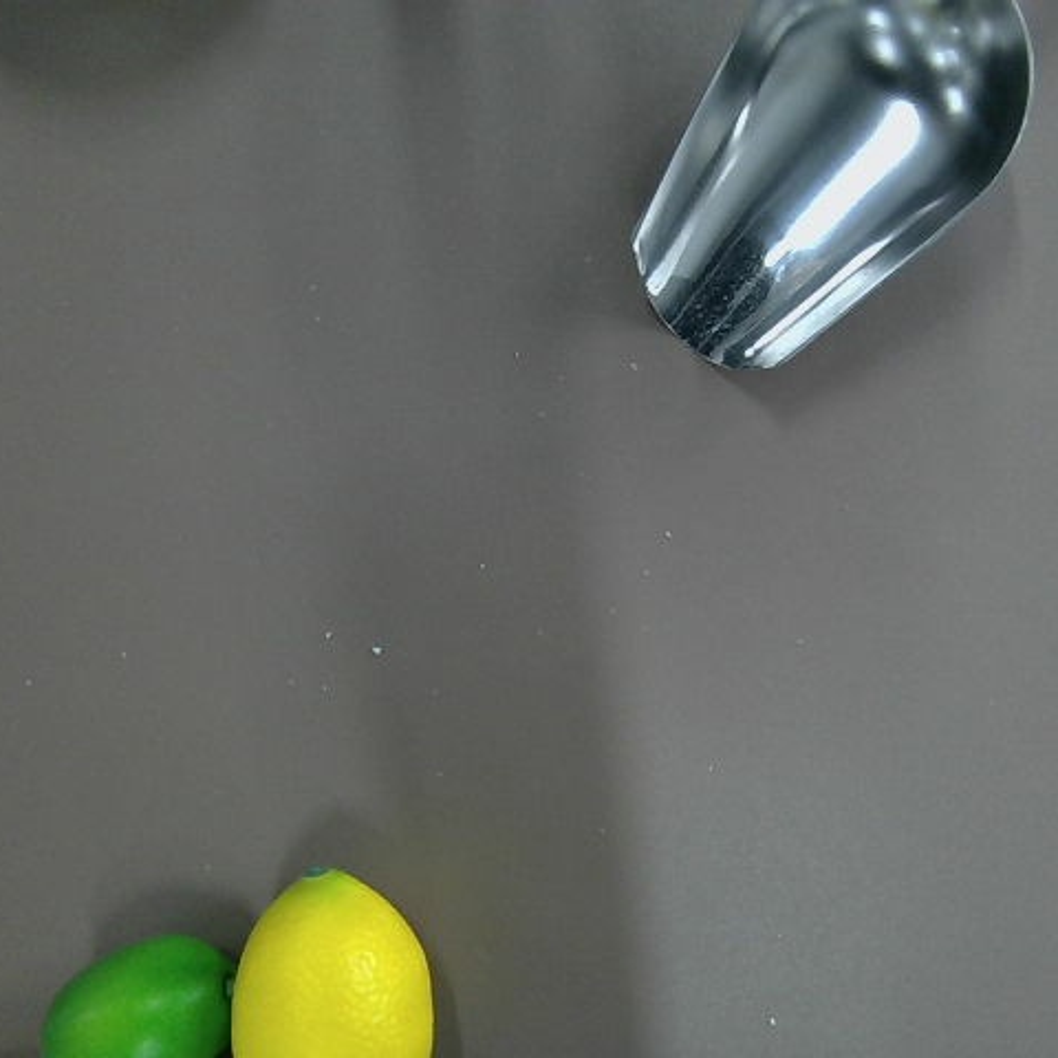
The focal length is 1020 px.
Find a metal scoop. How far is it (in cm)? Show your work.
Position in the image: (832, 177)
Edge pixels: (708, 88), (942, 230)
Size in pixels = √((942 - 708)² + (230 - 88)²) = 274 px
True size ≈ 9.1 cm
Distance from the camera = focal length × true size / size in pixels = 1020 × 9.1 / 274 = 33.9 cm
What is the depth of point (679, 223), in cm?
35.3
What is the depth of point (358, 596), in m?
0.385
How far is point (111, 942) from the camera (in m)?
0.394
